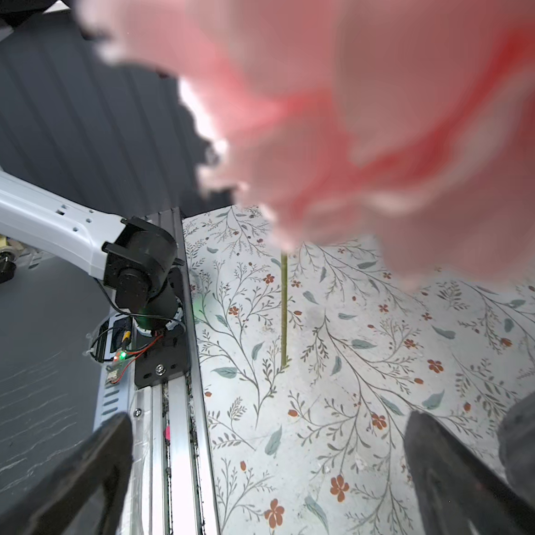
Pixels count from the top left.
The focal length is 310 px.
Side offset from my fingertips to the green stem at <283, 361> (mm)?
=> 9 right
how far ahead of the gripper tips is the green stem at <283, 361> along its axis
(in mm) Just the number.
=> 236
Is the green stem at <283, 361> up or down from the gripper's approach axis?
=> down
